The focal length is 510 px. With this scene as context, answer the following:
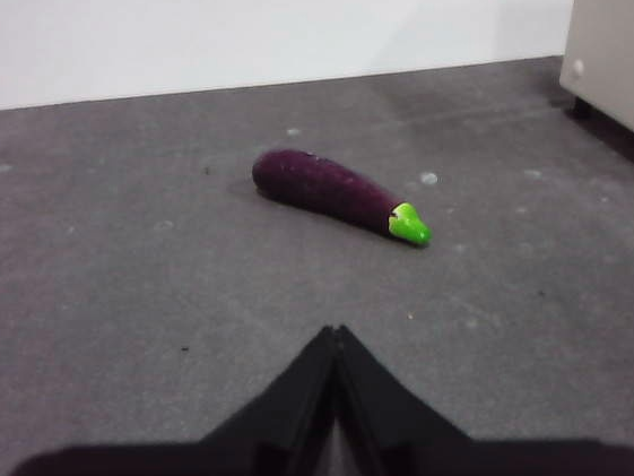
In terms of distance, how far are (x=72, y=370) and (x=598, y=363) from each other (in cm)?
28.1

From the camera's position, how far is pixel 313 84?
702mm

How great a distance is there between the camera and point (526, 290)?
1.032 ft

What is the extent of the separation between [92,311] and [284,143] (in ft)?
0.904

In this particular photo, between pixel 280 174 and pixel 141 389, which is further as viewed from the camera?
pixel 280 174

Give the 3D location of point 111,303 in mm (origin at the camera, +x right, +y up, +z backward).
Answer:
(-132, -42, -336)

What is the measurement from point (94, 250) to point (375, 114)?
0.341m

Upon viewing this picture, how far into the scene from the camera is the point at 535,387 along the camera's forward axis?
0.253 m

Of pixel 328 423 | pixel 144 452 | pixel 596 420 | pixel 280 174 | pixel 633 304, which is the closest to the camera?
pixel 144 452

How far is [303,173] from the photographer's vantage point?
0.401 m

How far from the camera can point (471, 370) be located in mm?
265

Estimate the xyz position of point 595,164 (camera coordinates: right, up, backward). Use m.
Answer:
(0.244, 0.065, -0.445)

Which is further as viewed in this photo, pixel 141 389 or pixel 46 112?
pixel 46 112

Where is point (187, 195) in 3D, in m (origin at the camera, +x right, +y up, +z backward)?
(-0.114, 0.038, -0.455)

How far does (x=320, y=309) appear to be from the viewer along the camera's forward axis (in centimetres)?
31.5

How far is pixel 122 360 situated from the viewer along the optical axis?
293 mm

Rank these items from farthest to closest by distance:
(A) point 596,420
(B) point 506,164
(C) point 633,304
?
(B) point 506,164, (C) point 633,304, (A) point 596,420

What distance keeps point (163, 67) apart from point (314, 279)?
1.548 ft

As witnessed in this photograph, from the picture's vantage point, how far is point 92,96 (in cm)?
69.7

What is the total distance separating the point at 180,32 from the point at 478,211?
0.470m

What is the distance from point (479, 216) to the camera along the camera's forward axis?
1.281ft

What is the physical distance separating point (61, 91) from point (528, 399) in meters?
0.677

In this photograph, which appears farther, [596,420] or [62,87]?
[62,87]
